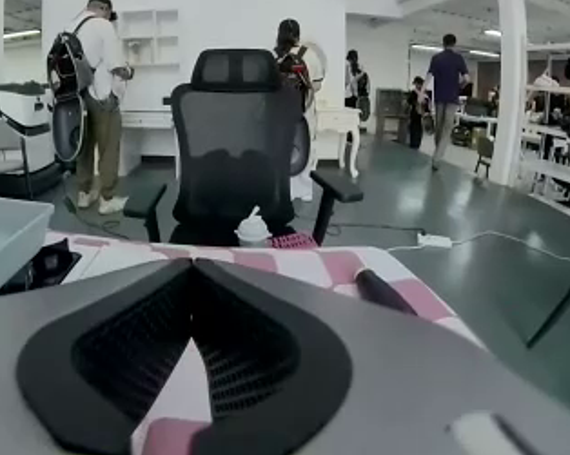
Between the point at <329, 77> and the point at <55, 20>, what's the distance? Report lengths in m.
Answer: ~3.63 m
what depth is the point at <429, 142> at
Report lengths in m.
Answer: ~5.78 m
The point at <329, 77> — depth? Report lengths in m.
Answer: ~3.04 m
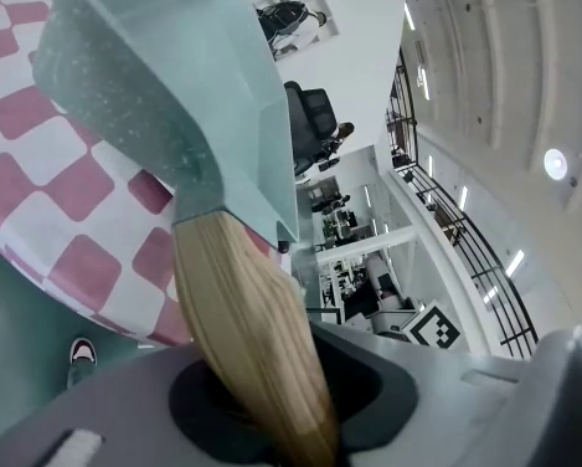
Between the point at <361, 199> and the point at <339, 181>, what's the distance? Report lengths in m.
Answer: ~1.10 m
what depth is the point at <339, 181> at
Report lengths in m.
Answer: ~6.87 m
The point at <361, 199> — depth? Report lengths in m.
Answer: ~6.91 m
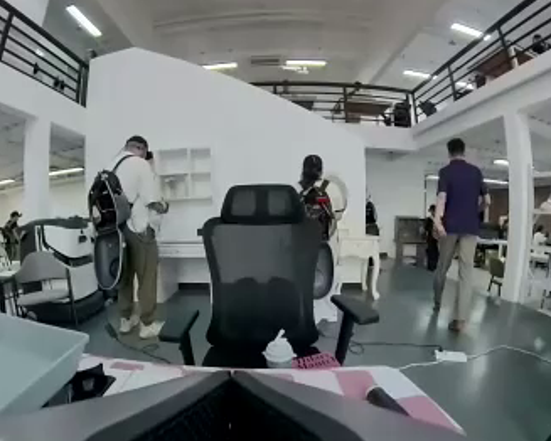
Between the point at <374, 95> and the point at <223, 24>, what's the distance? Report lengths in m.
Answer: ~4.10 m
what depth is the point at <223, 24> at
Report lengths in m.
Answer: ~5.74 m
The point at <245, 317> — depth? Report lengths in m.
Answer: ~1.04 m
